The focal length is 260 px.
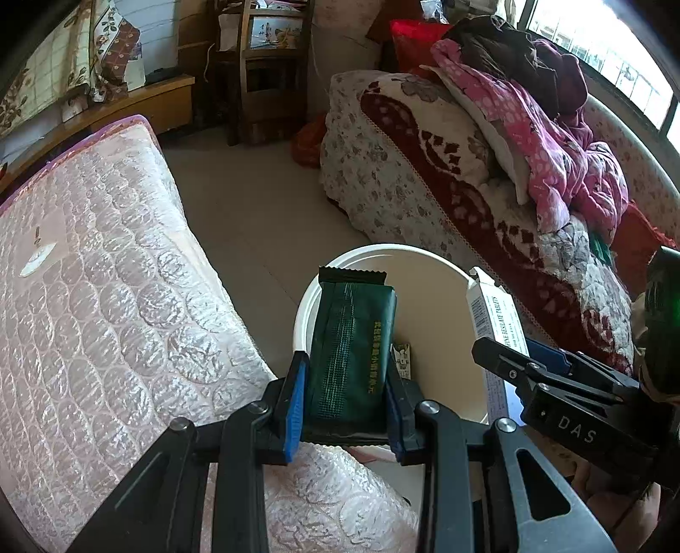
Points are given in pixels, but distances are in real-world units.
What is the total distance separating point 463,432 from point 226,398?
0.386ft

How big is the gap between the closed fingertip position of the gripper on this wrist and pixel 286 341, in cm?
52.9

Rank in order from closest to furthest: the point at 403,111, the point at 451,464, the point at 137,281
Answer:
the point at 451,464, the point at 137,281, the point at 403,111

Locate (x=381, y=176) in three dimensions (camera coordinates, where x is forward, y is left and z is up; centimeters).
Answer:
(63.2, -10.9, 30.1)

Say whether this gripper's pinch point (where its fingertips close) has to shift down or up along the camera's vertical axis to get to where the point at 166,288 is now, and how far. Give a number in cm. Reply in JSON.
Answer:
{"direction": "up", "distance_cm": 3.7}

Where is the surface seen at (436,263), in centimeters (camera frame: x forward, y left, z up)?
(33.8, -13.2, 3.9)

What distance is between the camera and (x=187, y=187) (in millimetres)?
889

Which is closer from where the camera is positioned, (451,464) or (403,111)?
(451,464)

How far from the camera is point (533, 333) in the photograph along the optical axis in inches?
16.55

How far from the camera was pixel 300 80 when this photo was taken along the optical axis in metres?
0.98

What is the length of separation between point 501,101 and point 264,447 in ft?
2.03

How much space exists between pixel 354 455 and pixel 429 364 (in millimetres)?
288

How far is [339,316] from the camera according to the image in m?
0.12

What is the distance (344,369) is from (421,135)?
545 mm

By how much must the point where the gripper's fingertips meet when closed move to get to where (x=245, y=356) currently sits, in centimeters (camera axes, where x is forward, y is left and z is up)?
(1.2, 5.5, -0.3)

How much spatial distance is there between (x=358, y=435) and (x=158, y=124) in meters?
1.44

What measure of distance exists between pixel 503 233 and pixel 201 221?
898 millimetres

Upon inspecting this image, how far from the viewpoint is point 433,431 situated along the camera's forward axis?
0.07 metres

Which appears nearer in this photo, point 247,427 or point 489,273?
point 247,427

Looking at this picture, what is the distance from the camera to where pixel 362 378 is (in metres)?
0.10

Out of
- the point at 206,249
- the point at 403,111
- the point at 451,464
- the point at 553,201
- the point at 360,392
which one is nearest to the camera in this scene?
the point at 451,464

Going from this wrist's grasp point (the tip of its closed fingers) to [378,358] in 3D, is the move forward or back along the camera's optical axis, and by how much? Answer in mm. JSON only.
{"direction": "back", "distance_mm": 26}

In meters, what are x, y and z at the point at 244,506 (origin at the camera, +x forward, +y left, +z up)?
(0.040, 0.021, -0.047)

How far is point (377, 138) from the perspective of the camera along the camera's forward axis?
1.858ft

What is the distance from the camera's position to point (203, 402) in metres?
0.12

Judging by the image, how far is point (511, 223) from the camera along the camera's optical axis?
0.41m

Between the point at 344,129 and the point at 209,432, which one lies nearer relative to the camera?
the point at 209,432
